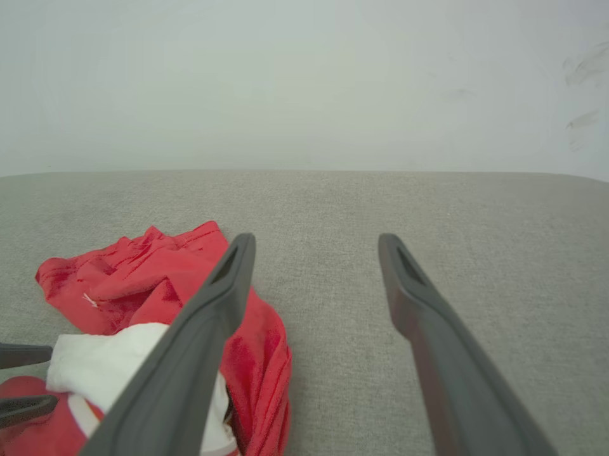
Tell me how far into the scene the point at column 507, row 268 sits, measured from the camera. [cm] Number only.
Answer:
26.3
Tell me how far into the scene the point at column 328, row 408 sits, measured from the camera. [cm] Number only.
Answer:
19.0
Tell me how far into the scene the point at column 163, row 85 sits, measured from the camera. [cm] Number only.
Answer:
57.3
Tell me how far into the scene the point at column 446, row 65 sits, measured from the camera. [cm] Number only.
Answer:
47.9
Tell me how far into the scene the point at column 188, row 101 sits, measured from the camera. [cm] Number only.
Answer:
58.5
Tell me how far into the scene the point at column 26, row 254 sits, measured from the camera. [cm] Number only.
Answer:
32.9
